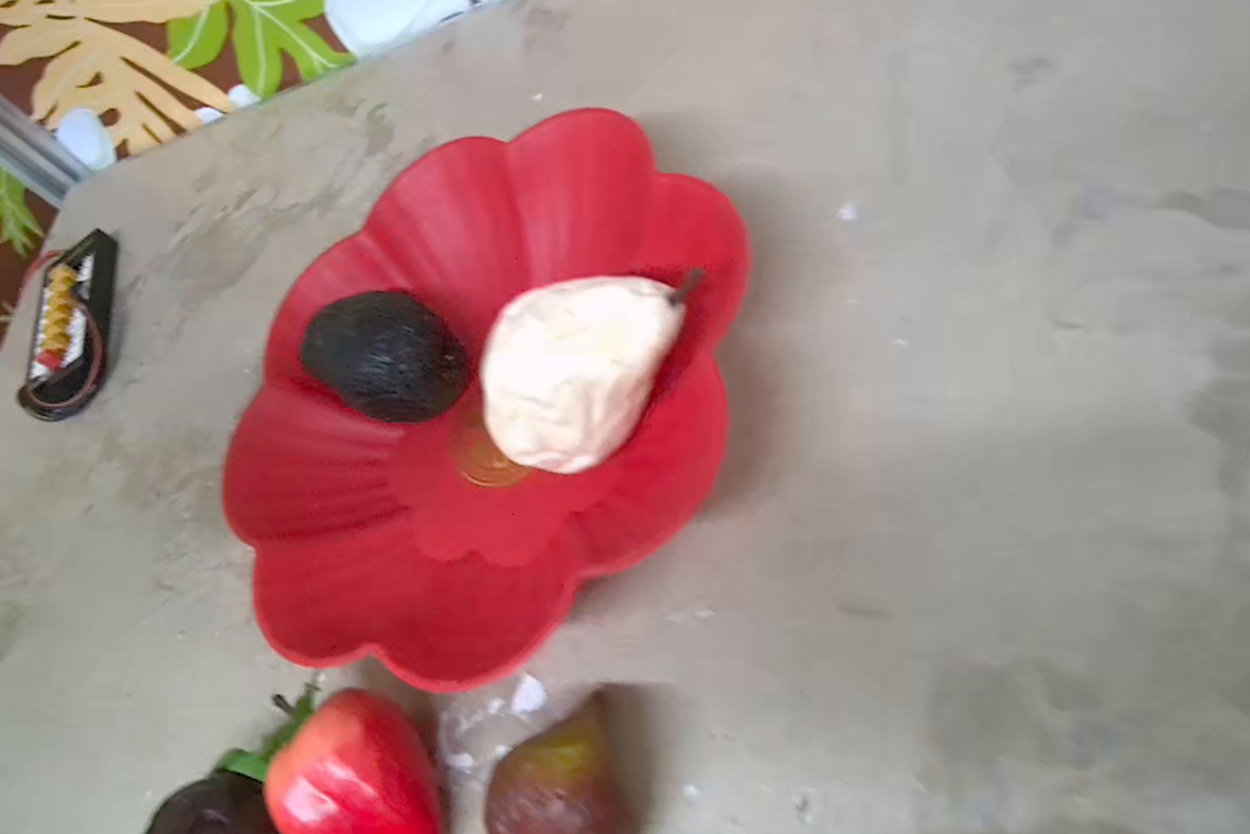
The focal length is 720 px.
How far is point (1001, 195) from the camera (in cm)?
27.8
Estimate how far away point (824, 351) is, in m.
0.288
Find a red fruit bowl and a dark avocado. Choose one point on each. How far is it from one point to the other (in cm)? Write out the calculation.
Red fruit bowl: at (430, 549), depth ≈ 33.5 cm
Dark avocado: at (380, 350), depth ≈ 32.6 cm
Difference in the image plane ≈ 8.8 cm
Depth difference = 33.5 - 32.6 = 0.9 cm
Straight-line distance = sqrt(difference in the image plane^2 + depth difference^2) = sqrt(8.8^2 + 0.9^2) = 8.8 cm
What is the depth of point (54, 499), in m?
0.499
